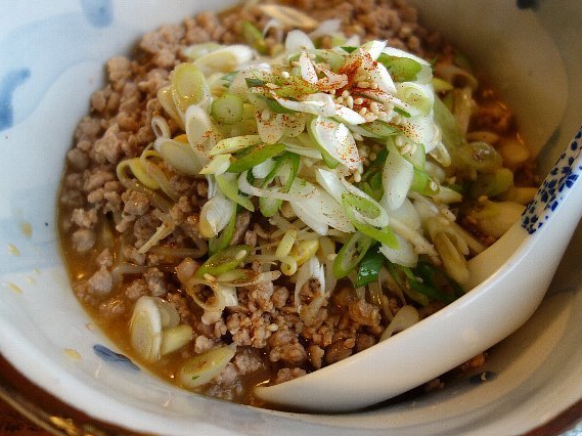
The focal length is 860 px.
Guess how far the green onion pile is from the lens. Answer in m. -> 0.223m
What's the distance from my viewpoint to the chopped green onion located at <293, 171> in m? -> 0.223m
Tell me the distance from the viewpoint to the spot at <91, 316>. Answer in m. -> 0.230m
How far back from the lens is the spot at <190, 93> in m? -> 0.238m
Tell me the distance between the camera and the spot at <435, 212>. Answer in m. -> 0.238m
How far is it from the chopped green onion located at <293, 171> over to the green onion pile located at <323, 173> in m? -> 0.008m
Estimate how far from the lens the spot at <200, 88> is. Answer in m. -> 0.237m
